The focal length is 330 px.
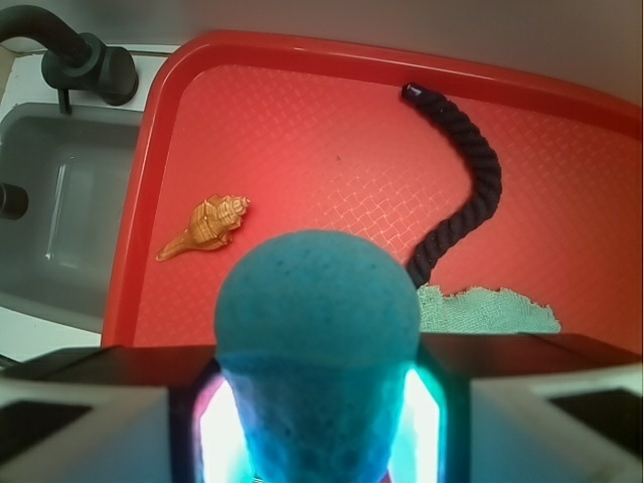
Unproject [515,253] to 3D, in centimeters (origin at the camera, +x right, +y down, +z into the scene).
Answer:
(14.8, 0.5, 22.9)

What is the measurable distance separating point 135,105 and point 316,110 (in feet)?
0.482

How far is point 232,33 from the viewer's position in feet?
0.777

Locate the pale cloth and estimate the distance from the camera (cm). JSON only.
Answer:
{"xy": [483, 309], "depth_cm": 22.4}

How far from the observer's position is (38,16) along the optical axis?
174 millimetres

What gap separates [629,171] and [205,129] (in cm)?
32.3

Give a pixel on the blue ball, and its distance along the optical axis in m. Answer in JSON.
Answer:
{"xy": [317, 342], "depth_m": 0.063}

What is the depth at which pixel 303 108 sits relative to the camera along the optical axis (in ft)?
0.802

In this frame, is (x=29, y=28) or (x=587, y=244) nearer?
(x=29, y=28)

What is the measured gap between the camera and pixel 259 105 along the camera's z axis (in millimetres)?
247

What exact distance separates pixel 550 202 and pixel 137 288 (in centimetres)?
31.0

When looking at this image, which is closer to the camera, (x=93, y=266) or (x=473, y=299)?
(x=473, y=299)

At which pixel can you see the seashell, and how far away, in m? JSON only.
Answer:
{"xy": [205, 226], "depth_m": 0.220}

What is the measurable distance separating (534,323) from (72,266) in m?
0.363

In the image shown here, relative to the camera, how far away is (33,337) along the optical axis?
267 millimetres

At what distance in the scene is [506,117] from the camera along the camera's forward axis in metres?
0.233

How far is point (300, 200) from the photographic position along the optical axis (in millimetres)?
242

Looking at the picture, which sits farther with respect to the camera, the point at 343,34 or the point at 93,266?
the point at 93,266

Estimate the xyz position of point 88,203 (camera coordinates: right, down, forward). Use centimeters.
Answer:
(-18.7, -3.6, 27.5)

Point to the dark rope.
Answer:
[487,189]

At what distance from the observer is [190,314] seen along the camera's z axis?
0.247m
